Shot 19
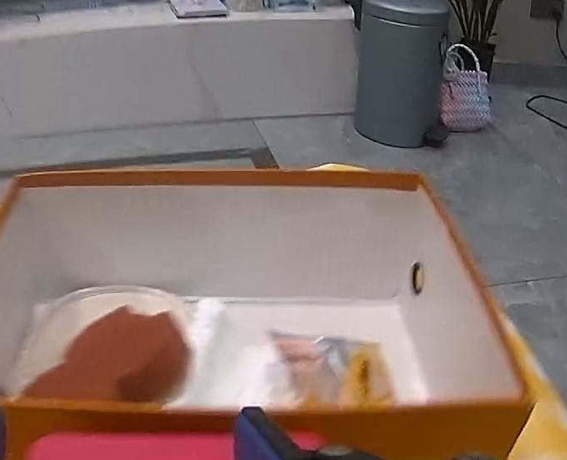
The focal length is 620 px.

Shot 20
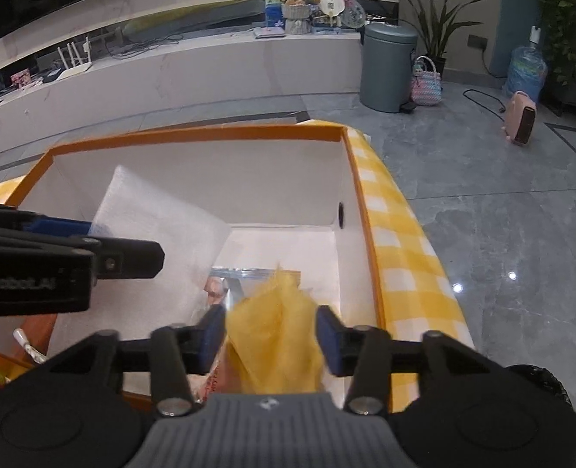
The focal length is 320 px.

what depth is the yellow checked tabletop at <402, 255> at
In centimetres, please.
30.6 centimeters
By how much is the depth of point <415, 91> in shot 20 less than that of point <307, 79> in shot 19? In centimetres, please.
37.7 centimeters
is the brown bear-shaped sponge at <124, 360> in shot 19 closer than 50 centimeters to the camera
yes
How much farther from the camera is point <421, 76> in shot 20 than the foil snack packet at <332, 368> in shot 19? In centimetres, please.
99.5 centimeters
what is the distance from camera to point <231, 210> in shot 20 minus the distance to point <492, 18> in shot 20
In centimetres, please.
-107.7 centimeters
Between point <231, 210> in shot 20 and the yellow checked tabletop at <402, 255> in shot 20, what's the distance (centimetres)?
17.1 centimeters
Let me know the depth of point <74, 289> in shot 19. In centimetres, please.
45.4 centimeters
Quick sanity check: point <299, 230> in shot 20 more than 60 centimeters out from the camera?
no
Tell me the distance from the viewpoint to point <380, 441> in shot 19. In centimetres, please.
26.0 centimeters
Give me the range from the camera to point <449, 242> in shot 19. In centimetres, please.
38.0 centimeters
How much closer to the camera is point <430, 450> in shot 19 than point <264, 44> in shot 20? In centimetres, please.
102.2 centimeters
